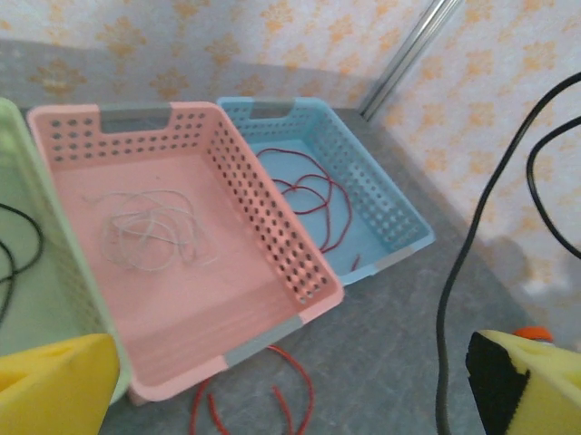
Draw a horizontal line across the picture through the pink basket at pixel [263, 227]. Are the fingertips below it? Yes.
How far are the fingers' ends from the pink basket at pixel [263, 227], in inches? I estimate 13.4 in.
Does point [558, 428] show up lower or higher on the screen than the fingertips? In the photo, point [558, 428] appears lower than the fingertips.
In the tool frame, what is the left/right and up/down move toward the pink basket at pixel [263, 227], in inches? Go 1.3 in to the left and 4.9 in down.
